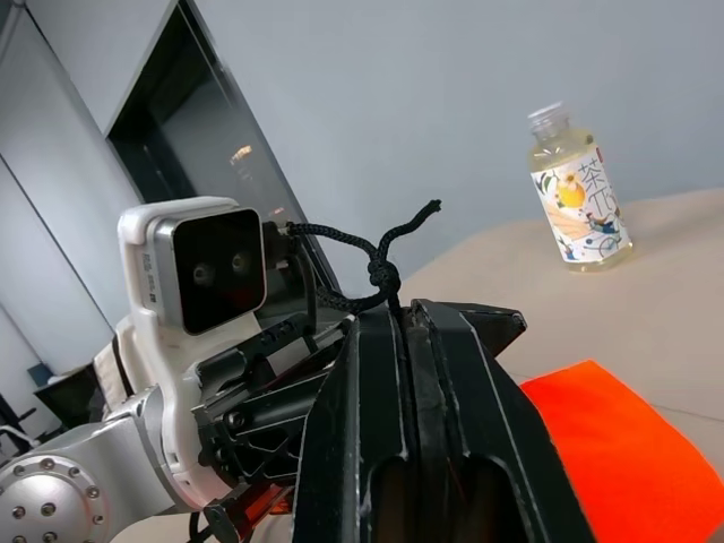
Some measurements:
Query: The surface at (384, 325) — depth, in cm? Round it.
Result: 8 centimetres
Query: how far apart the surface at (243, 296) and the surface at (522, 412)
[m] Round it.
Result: 0.13 metres
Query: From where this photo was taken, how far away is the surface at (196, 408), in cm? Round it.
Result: 16 centimetres
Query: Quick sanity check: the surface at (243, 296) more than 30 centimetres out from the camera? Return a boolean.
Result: false
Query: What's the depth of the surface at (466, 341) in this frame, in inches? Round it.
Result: 3 inches
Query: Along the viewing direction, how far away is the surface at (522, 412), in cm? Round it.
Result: 6 centimetres
